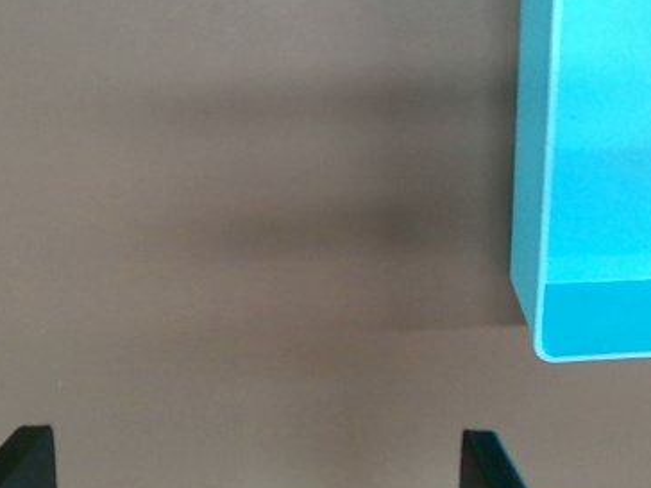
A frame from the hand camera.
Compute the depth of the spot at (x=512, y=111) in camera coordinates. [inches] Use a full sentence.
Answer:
The z-distance from the camera to the spot at (x=512, y=111) is 20.2 in.
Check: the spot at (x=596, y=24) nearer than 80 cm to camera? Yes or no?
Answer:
Yes
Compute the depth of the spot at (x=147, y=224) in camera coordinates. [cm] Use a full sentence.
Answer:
Looking through the camera, the spot at (x=147, y=224) is about 54.3 cm away.
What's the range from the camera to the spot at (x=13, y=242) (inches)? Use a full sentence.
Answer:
The z-distance from the camera to the spot at (x=13, y=242) is 21.6 in.
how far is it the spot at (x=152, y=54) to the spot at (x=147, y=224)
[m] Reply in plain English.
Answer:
Straight-line distance, the spot at (x=152, y=54) to the spot at (x=147, y=224): 0.133 m.
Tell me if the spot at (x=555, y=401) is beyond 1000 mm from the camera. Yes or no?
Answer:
No
